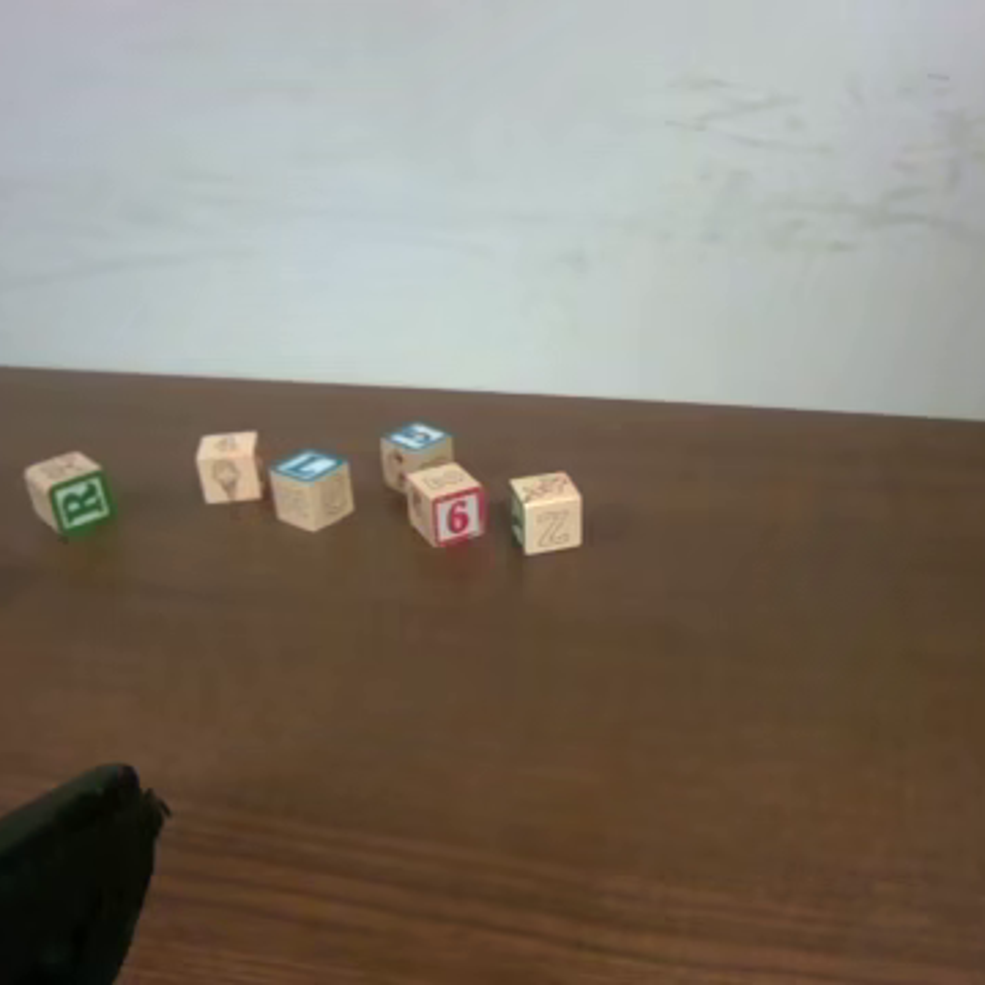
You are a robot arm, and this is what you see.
1. An arm moving in from the image's right side grabs the first object it reaches horizontally. Which is it, the dog block at <228, 463> or the bird block at <447, 496>?
the bird block
2. If the image were mirrored left-to-right, which side would the dog block at <228, 463> be on relative to the bird block at <447, 496>, right or left?
right
